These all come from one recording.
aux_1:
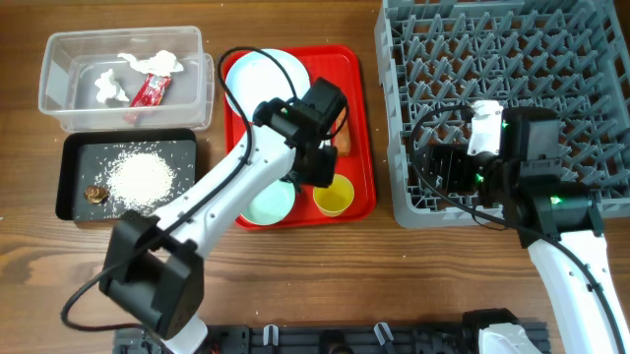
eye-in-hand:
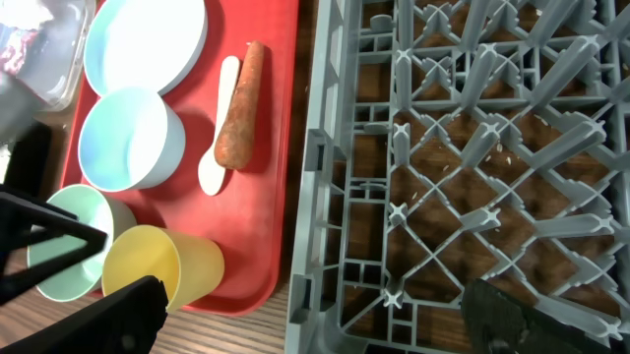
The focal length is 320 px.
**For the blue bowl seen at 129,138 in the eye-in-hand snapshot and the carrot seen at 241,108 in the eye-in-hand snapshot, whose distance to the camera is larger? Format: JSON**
{"estimate": "blue bowl"}

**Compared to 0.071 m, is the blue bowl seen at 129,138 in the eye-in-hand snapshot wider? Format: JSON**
{"estimate": true}

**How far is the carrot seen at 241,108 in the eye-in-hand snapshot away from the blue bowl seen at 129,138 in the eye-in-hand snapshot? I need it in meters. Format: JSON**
{"estimate_m": 0.166}

